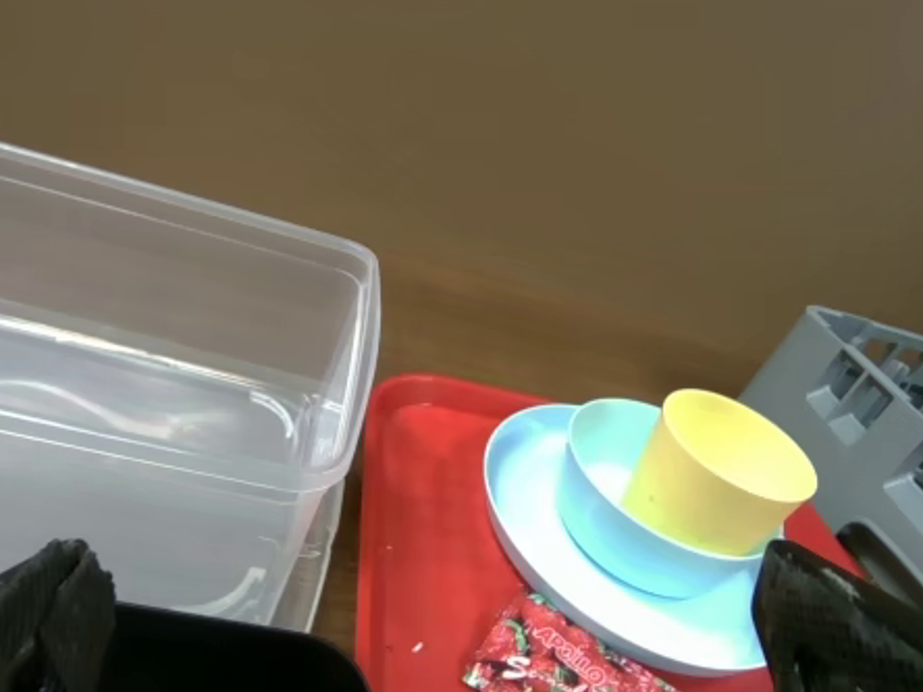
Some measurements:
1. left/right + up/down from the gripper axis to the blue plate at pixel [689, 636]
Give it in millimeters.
You'd move 124mm right and 200mm down.
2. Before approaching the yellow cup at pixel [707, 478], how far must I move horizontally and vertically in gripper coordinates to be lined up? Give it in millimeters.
Go 122mm right and 116mm down.
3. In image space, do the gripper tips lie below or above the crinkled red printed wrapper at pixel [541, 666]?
The gripper tips appear above the crinkled red printed wrapper at pixel [541, 666] in the photo.
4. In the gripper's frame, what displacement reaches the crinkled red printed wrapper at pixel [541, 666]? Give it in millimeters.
It's 47mm right, 179mm down and 124mm forward.
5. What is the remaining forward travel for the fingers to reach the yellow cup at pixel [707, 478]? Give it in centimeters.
Around 16.9cm forward.
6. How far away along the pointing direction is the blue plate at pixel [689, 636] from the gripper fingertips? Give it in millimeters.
156mm along the approach axis.
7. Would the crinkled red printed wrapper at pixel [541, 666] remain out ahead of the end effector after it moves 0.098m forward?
yes
